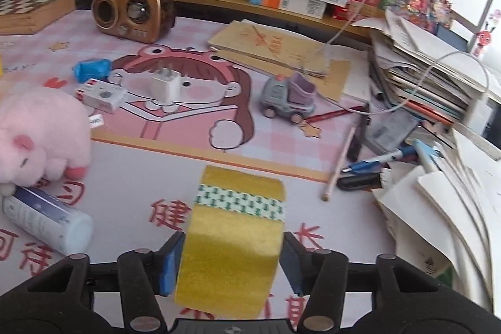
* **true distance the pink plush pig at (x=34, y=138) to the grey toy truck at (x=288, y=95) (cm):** 24
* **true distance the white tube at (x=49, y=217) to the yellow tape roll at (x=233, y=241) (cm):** 13
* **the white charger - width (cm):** 3
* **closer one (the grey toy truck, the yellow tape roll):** yellow tape roll
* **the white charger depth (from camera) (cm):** 30
